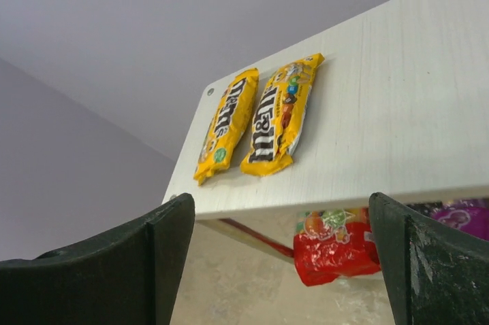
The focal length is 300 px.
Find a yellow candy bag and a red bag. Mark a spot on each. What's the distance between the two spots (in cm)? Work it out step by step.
Yellow candy bag: at (227, 126), depth: about 28.5 cm
Red bag: at (334, 246), depth: about 42.8 cm
Offset in the image plane: about 19.9 cm
Depth offset = 42.8 - 28.5 = 14.3 cm
Total distance = sqrt(offset in the image plane^2 + depth offset^2) = sqrt(19.9^2 + 14.3^2) = 24.5 cm
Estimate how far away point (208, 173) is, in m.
0.284
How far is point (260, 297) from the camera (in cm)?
61.7
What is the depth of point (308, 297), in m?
0.556
